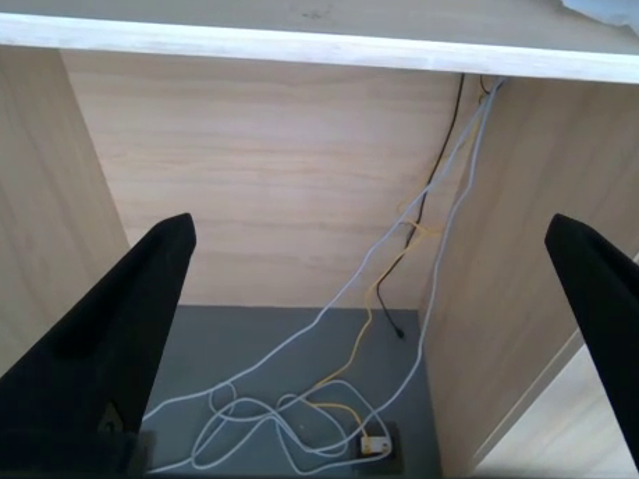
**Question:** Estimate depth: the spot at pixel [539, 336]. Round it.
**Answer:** ~66 centimeters

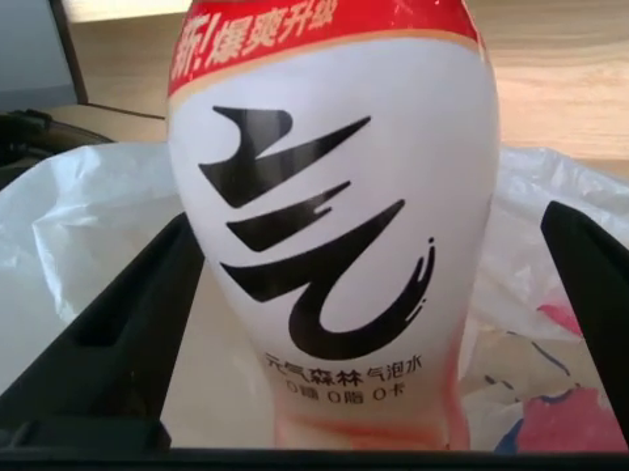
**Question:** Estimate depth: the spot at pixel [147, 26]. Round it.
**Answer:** ~47 centimeters

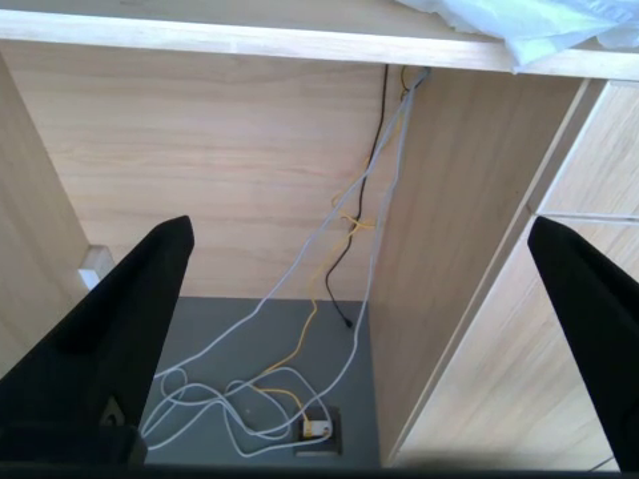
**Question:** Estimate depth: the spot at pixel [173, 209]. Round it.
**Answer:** ~111 centimeters

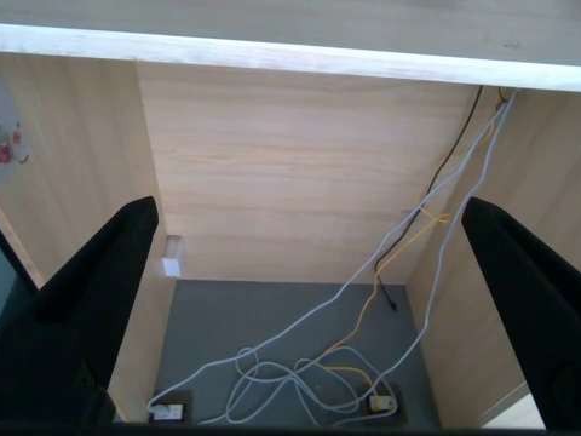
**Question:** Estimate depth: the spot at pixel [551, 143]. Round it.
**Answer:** ~75 centimeters

